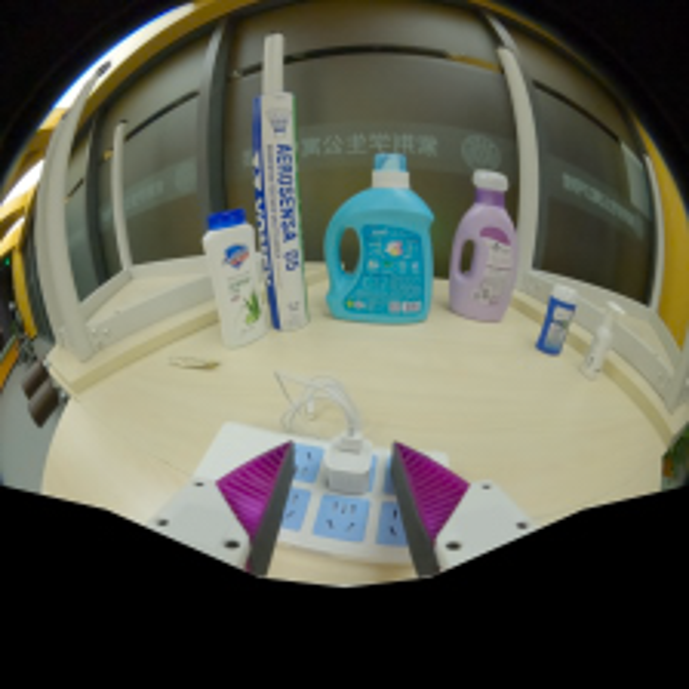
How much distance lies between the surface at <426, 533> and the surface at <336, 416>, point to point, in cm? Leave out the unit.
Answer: 20.7
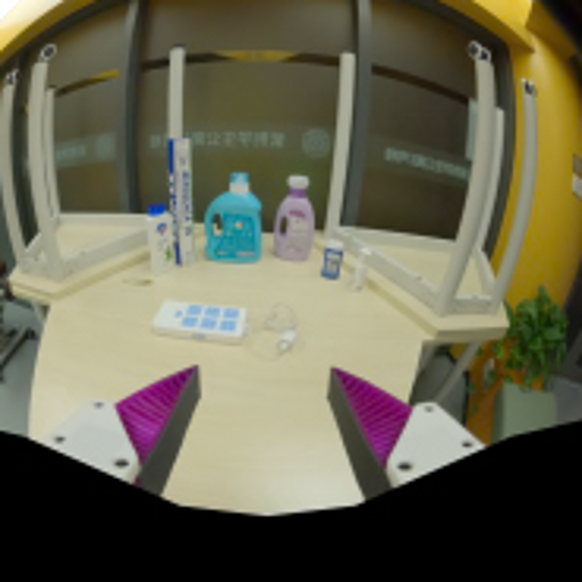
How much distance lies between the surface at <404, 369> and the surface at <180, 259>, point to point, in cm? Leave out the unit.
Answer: 69.6
